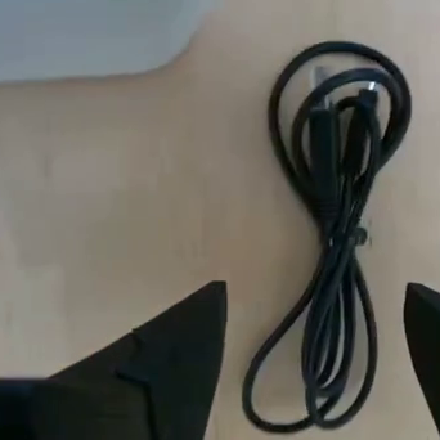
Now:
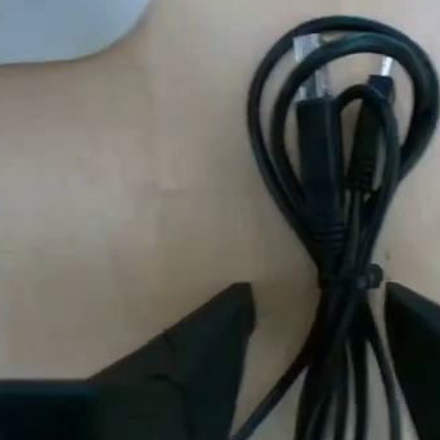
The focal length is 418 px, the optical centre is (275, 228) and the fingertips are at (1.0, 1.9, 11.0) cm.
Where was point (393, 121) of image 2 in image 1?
[376, 123]
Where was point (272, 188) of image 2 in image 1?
[285, 172]
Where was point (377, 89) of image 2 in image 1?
[365, 100]
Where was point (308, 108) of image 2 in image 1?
[317, 118]
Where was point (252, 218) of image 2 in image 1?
[271, 194]
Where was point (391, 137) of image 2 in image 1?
[375, 135]
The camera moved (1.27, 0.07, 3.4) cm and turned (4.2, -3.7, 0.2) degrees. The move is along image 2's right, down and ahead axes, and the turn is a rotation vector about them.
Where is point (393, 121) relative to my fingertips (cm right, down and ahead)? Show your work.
Same point in image 1: (376, 123)
Lens distortion: small
With the camera's turn undone = (376, 123) rotated by (-4.2, 3.7, -0.2) degrees = (403, 153)
Disparity in y = 153 - 121 = 32 px
Pixels from centre = 153 - 228 = -75 px
Depth = (focal length * move down - pixels from centre * move ahead) / disparity = (418 * 0.07 - (-75) * 3.4) / 32 = (29.26 - (-255)) / 32 = 284.26 / 32 = 8.9 cm
Right of the camera = (x - centre x) * depth / focal length = (393 - 275) * 8.9 / 418 = 2.5 cm
Down from the camera = (y - centre y) * depth / focal length = (121 - 228) * 8.9 / 418 = -2.3 cm
From the fingertips = (right, down, depth) - fingertips = (2.5, -2.3, 8.9) - (1.0, 1.9, 11.0) = (1.5, -4.2, -2.1) cm
Is that point where the fingertips would close? no
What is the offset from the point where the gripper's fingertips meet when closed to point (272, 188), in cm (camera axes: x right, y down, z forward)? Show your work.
Same point in image 1: (285, 172)
Lens distortion: small
With the camera's turn undone = (285, 172) rotated by (-4.2, 3.7, -0.2) degrees = (312, 203)
Disparity in x = 312 - 272 = 40 px
Pixels from centre = 312 - 275 = 37 px
Depth = (focal length * move right - pixels from centre * move ahead) / disparity = (418 * 1.27 - 37 * 3.4) / 40 = (530.86 - 125.8) / 40 = 405.06 / 40 = 10.1 cm
Right of the camera = (x - centre x) * depth / focal length = (272 - 275) * 10.1 / 418 = -0.1 cm
Down from the camera = (y - centre y) * depth / focal length = (188 - 228) * 10.1 / 418 = -1.0 cm
From the fingertips = (right, down, depth) - fingertips = (-0.1, -1.0, 10.1) - (1.0, 1.9, 11.0) = (-1.1, -2.9, -0.9) cm
Is that point where the fingertips would close? no
